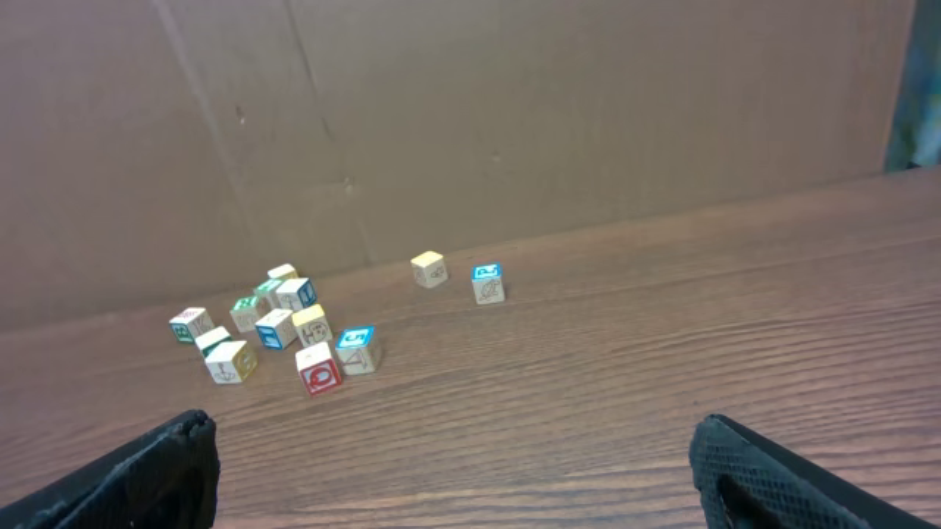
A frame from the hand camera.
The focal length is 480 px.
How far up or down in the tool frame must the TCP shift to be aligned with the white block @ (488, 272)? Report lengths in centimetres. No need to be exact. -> 14 cm down
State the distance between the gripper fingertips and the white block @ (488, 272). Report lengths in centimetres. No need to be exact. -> 39 cm
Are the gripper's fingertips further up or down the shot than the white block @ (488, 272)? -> down
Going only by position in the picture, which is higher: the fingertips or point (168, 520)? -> the fingertips
